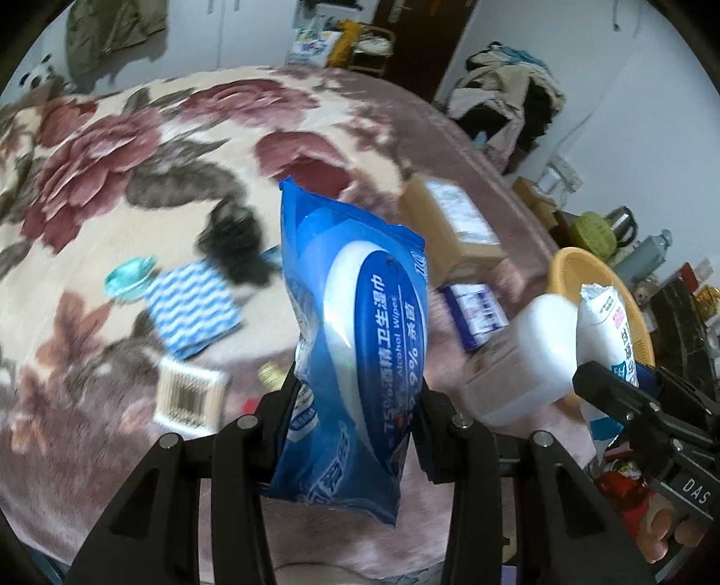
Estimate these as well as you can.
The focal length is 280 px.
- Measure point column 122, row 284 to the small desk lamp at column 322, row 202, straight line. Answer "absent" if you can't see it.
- absent
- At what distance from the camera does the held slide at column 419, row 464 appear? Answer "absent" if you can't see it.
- absent
- Say how far point column 274, row 367 is from point column 375, row 89.
- The real-world distance between point column 274, row 367 and point column 375, row 89 is approximately 90.5cm.
- Estimate the depth separation of point column 183, row 141 relative to point column 472, row 438.
- Behind point column 472, row 438, at a greater camera distance, sits point column 183, row 141, by 35.4cm.
- blue striped cloth visible?
- Yes.
